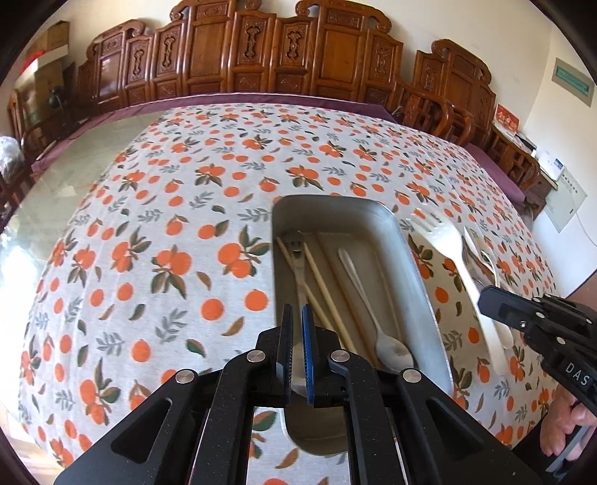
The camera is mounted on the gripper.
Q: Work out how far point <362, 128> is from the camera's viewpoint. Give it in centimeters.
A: Roughly 50.5 centimetres.
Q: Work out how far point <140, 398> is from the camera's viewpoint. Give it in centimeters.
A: Roughly 12.4 centimetres.
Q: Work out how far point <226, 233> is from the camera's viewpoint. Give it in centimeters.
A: Roughly 24.6 centimetres.
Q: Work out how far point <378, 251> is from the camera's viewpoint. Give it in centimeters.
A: Roughly 24.4 centimetres.
